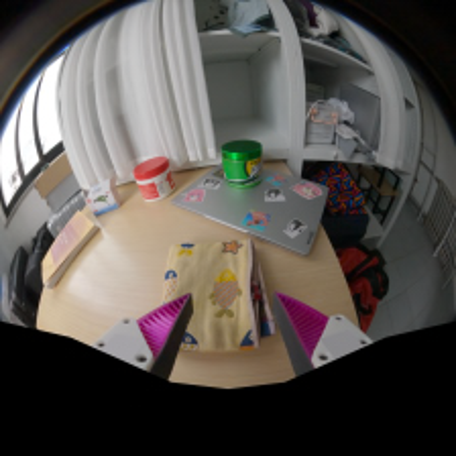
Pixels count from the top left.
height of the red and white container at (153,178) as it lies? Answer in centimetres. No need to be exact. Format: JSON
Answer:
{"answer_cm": 9}
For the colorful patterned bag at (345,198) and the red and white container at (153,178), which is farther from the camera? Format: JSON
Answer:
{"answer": "colorful patterned bag"}
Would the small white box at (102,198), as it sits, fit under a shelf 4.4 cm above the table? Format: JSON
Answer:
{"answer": false}
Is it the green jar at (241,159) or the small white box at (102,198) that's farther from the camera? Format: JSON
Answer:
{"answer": "small white box"}
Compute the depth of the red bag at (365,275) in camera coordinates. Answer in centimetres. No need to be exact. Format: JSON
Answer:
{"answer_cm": 76}
